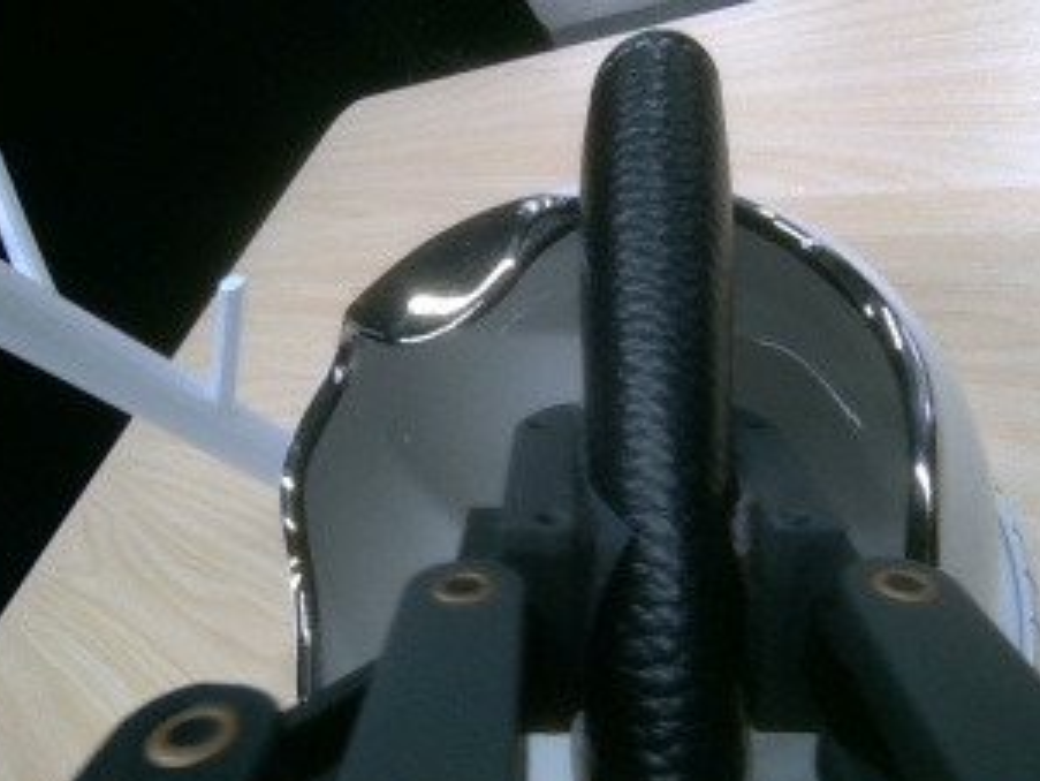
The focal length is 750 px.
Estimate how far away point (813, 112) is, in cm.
28.7
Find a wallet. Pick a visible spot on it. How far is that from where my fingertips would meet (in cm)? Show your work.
Where the fingertips would meet: at (628, 458), depth ~ 11.2 cm
Wallet: at (658, 347), depth ~ 8.8 cm
Ahead = object depth - fingertip depth = 8.8 - 11.2 = -2.4 cm
Right of the fingertips ~ 0.2 cm
Down from the fingertips ~ -1.4 cm
Straight-line distance = sqrt(ahead**2 + right**2 + down**2) = sqrt((-2.4)**2 + 0.2**2 + (-1.4)**2) = 2.8 cm
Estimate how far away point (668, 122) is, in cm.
9.9
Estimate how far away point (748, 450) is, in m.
0.091
